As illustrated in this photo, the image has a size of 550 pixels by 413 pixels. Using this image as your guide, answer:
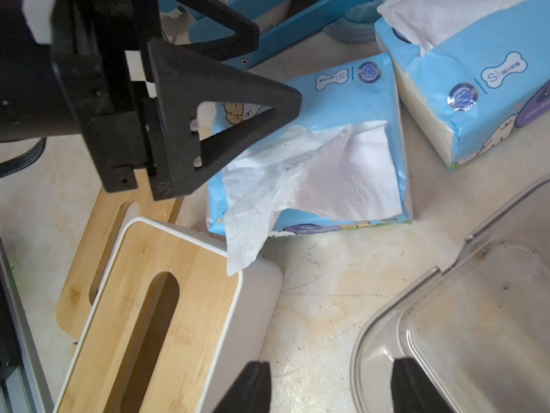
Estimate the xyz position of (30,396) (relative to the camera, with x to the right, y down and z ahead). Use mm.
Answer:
(-246, 183, 353)

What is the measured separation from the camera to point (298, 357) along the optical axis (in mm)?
224

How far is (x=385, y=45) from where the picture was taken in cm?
19.3

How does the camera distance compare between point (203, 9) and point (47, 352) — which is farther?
point (47, 352)

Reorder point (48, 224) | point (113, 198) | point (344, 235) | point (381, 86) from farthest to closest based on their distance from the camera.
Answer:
point (48, 224), point (113, 198), point (344, 235), point (381, 86)

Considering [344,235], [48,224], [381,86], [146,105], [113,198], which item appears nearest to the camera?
[146,105]

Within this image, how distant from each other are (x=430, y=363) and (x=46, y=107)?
0.800ft

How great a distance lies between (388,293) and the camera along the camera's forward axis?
8.00 inches

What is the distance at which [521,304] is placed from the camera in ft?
0.532

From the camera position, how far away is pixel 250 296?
0.206 meters

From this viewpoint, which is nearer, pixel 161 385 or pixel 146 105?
pixel 146 105

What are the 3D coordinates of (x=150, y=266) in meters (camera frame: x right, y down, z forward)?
(-0.089, 0.042, 0.238)

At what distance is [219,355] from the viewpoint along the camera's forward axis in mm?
194

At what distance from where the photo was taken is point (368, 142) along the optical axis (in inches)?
6.87

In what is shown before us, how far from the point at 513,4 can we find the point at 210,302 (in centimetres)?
24.9

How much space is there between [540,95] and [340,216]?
0.136 metres

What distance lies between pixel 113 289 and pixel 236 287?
0.364ft

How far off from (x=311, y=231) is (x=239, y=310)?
69 millimetres

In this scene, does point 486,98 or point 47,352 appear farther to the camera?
point 47,352

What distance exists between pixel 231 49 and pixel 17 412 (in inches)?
15.92

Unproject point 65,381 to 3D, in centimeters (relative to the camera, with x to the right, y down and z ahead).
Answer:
(-15.0, 12.1, 24.8)

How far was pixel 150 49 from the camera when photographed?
0.424ft

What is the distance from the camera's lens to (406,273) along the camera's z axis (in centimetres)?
20.0
